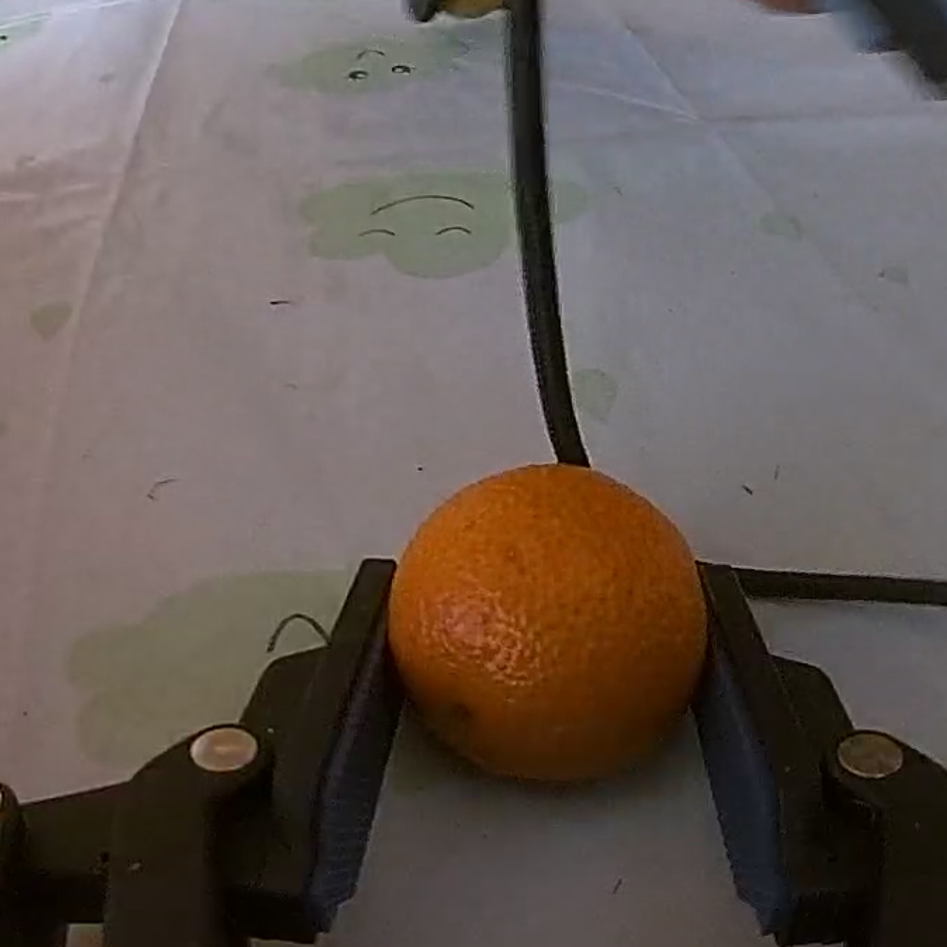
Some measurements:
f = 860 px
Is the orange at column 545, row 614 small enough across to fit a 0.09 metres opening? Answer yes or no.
yes
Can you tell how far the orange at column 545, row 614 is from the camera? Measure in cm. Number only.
9
